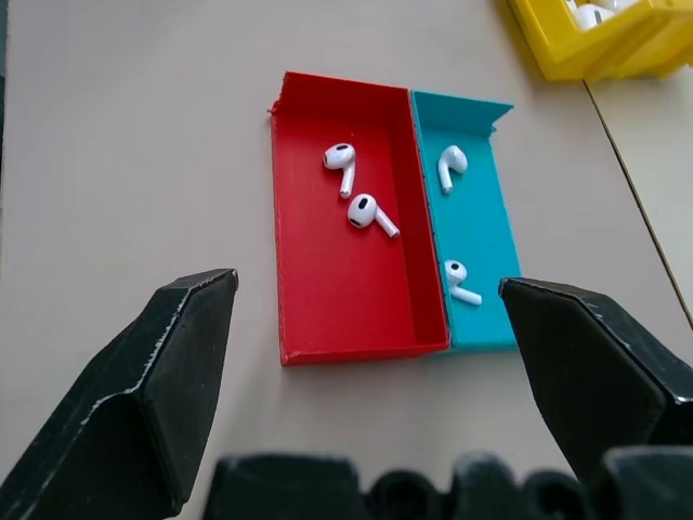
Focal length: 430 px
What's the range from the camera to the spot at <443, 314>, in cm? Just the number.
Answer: 19.8
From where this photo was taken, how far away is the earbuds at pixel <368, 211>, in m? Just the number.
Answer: 0.225
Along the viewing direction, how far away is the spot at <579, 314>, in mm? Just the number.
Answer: 72
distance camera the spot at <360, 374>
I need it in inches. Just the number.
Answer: 8.2
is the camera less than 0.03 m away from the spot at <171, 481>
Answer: Nope
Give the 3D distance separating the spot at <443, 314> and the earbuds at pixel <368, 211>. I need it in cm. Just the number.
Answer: 6.6
